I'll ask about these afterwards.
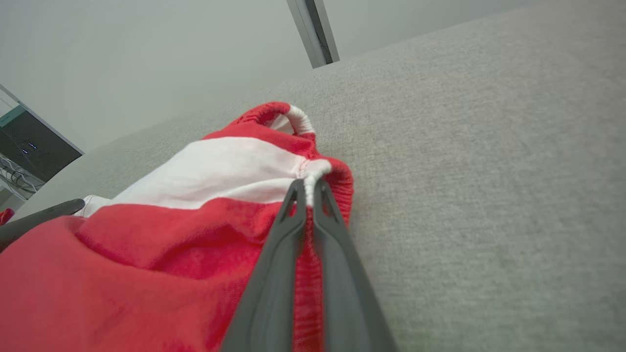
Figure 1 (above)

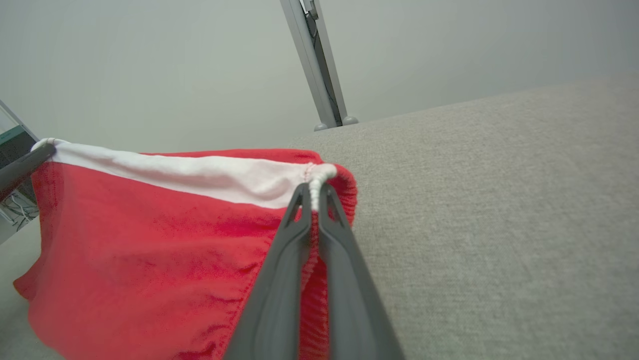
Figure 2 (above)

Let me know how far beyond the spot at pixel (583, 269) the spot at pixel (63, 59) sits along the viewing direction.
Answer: 509 millimetres.
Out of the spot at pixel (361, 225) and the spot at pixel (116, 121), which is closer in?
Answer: The spot at pixel (361, 225).
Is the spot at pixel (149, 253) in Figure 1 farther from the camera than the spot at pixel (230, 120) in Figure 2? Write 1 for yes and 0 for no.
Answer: 0
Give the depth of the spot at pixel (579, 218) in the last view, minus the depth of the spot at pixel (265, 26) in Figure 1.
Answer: -414 millimetres.
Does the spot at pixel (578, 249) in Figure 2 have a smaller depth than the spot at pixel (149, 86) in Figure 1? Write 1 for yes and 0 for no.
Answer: 1
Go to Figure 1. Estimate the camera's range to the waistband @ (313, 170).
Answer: 101 millimetres.
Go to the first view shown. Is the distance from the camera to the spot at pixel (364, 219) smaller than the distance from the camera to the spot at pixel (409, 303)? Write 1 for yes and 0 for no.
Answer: 0
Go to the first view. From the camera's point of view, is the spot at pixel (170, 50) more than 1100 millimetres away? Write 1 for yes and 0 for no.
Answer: 0
